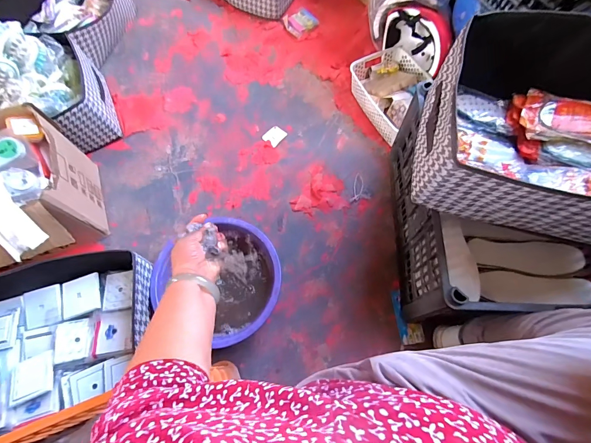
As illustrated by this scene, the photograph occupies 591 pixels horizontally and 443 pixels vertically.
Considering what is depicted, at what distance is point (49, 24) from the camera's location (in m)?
1.16

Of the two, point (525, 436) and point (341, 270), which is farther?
point (341, 270)

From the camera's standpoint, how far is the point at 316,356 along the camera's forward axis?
0.78 metres

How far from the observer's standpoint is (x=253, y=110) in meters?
1.06

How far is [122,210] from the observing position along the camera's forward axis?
0.94 meters

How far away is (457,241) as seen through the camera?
0.64 metres

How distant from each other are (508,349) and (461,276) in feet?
0.80

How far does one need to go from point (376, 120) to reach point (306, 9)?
23.75 inches

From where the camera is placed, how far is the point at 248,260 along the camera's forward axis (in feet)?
2.61

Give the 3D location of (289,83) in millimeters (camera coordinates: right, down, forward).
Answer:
(-22, -466, 1105)

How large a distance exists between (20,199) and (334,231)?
71.0cm

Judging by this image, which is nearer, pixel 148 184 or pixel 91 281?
pixel 91 281

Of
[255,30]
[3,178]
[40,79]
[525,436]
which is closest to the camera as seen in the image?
[525,436]

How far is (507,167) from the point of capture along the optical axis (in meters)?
0.63

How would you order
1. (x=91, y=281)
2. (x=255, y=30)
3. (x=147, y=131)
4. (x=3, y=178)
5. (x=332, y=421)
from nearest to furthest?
(x=332, y=421), (x=3, y=178), (x=91, y=281), (x=147, y=131), (x=255, y=30)

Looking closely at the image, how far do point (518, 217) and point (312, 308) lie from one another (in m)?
0.48

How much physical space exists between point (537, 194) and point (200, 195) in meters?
0.78

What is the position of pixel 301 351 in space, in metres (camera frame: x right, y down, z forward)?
(0.015, 0.309, 0.785)

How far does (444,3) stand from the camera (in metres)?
0.96

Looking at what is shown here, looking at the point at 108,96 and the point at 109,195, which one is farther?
the point at 108,96

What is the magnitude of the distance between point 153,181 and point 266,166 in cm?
33.8

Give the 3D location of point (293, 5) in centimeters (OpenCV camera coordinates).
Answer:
(-0.7, -84.4, 127.0)

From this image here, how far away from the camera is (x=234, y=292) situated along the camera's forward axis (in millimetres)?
782
